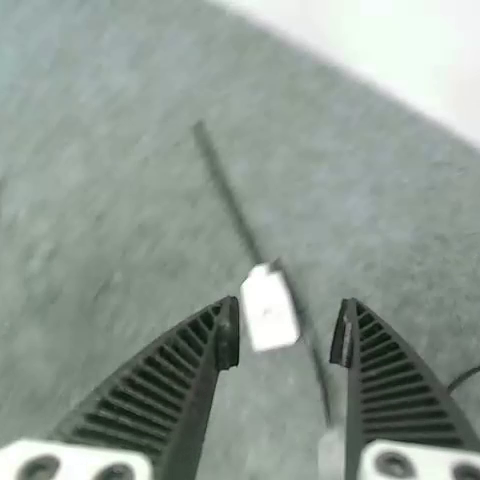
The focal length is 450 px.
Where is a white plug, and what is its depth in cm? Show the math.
Location: (267, 300)
Edge pixels: (257, 265), (278, 347)
Size in pixels = √((278 - 257)² + (347 - 265)²) = 85 px
Actual size ≈ 6.3 cm
Distance = focal length × actual size / size in pixels = 450 × 6.3 / 85 = 33.4 cm
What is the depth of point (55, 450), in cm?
7.2
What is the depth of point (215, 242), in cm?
33.8
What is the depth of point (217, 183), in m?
0.353
